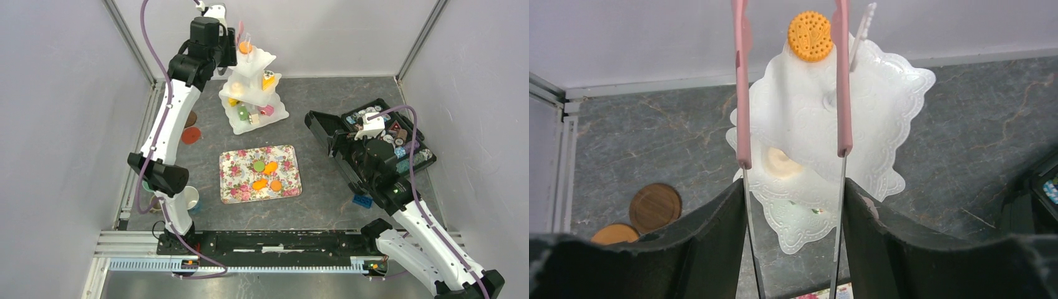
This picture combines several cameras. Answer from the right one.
| the white stand at (x=891, y=93) left/right of gripper | right |
| the orange biscuit at (x=810, y=36) left/right of gripper | right |
| end effector approach distance the orange biscuit at (x=810, y=36) | 17.4cm |
| the white stand at (x=891, y=93) distance along gripper axis | 12.5cm |
